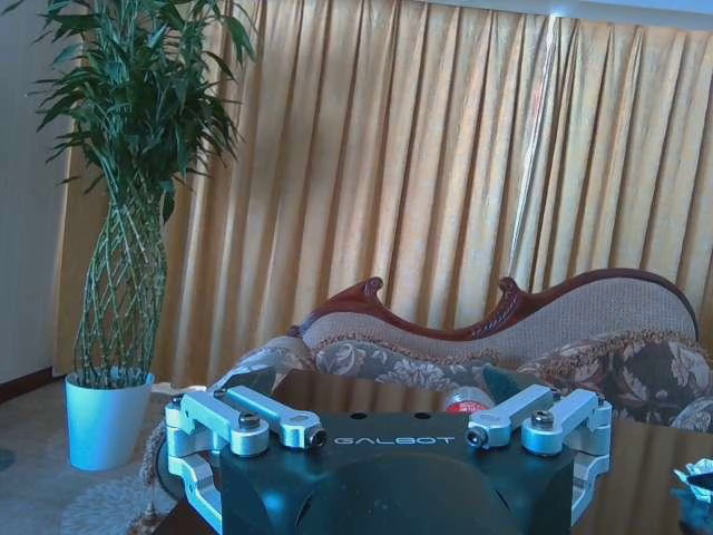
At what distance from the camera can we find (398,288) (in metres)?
2.408

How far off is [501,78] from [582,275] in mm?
1157

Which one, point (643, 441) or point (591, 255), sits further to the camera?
point (591, 255)

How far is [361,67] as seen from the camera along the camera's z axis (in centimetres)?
235.9

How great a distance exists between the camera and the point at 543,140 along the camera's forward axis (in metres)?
2.320

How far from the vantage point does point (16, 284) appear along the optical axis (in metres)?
2.224

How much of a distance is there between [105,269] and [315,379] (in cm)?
137.9

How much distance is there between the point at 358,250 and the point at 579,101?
1424mm

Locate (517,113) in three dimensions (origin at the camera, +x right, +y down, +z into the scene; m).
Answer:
(0.842, -0.849, 2.318)

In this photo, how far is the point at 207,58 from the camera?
7.677 feet

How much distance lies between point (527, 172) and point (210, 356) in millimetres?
2016

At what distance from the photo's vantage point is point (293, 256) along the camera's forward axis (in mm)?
2462

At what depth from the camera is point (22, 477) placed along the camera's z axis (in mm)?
1638

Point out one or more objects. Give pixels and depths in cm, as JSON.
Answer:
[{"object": "brocade sofa", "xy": [535, 336], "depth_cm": 179.9}]

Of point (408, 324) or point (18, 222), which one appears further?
point (18, 222)

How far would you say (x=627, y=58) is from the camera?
2.311m

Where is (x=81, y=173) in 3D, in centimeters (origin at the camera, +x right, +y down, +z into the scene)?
(-151.1, -54.5, 237.5)

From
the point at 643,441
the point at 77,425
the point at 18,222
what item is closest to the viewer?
the point at 643,441
